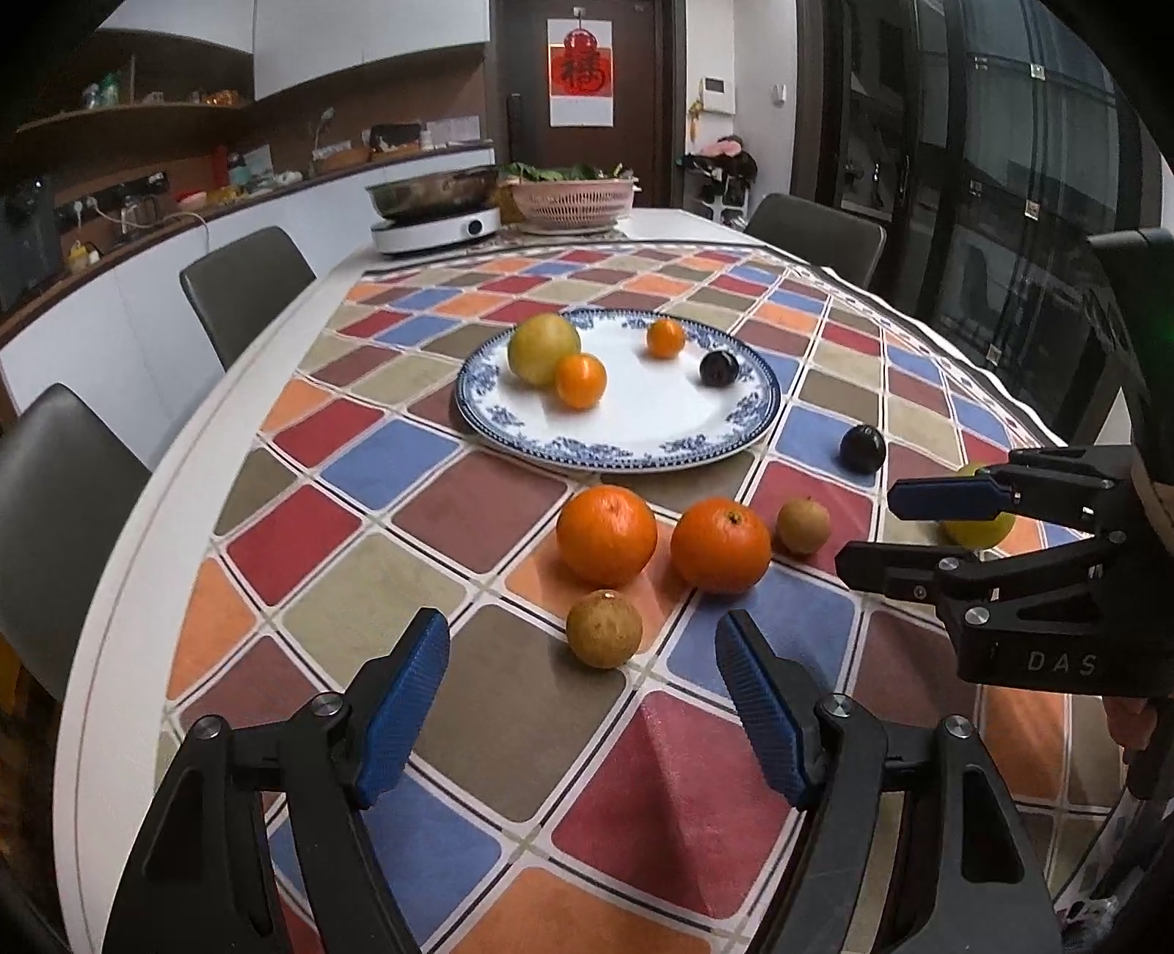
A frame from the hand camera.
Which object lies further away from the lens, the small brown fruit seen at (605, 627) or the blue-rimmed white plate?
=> The blue-rimmed white plate
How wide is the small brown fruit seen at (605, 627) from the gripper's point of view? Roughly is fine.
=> 26 mm
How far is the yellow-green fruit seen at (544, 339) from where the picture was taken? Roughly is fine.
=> 271 mm
